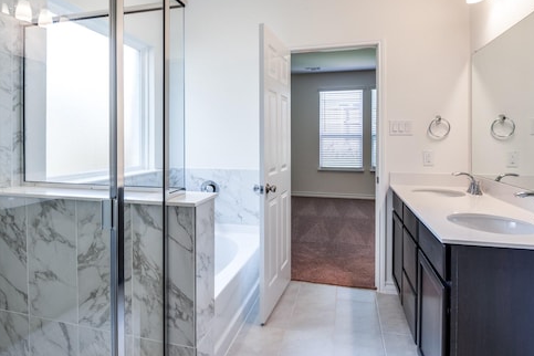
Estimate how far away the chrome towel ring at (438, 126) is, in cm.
268.6
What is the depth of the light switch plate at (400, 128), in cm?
274.8
